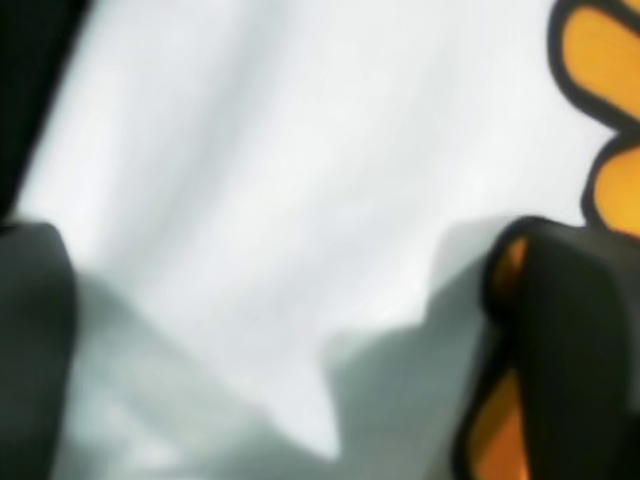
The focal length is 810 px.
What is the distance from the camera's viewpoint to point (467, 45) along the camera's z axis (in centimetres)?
12.4

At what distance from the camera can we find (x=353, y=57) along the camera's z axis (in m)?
0.12

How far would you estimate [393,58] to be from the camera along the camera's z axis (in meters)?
0.12

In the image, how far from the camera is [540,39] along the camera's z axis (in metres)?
0.13

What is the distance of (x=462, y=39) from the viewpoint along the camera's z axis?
4.89 inches

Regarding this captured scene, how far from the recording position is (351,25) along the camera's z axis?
12.0 centimetres

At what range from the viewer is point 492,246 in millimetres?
119

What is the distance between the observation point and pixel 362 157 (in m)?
0.12
